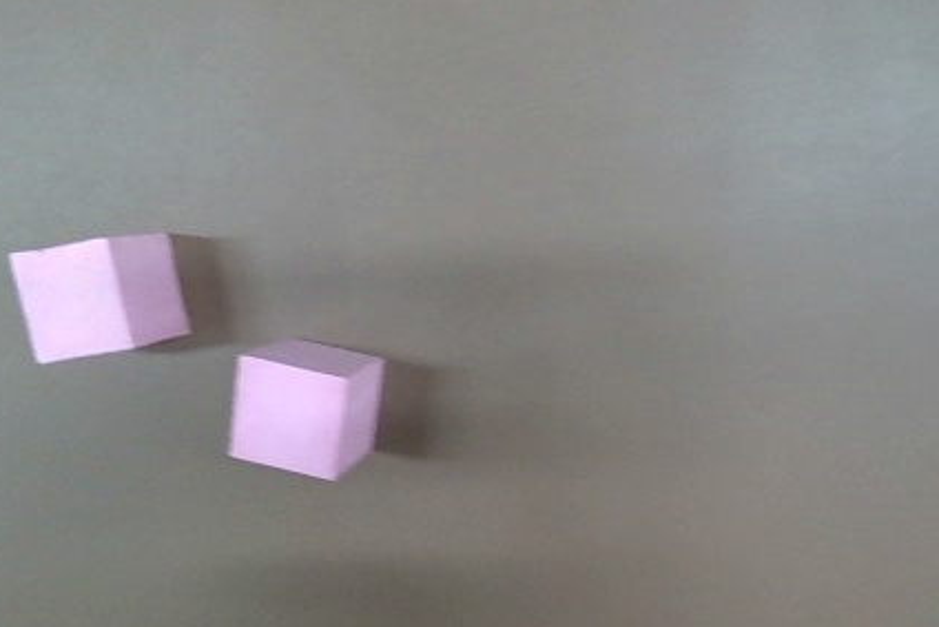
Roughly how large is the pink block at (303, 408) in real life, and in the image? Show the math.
True size ≈ 8.0 cm
Edges: (235, 399), (375, 419)
Apparent size = √((375 - 235)² + (419 - 399)²) = 141 px
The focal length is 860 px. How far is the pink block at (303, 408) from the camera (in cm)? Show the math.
Depth = focal length × true size / apparent size = 860 × 8.0 / 141 = 48.8 cm
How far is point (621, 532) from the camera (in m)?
0.528
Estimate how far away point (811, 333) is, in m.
0.492
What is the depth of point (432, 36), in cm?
47.9
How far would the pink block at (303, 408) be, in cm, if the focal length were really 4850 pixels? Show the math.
Depth = focal length × true size / apparent size = 4850 × 8.0 / 141 = 275.2 cm
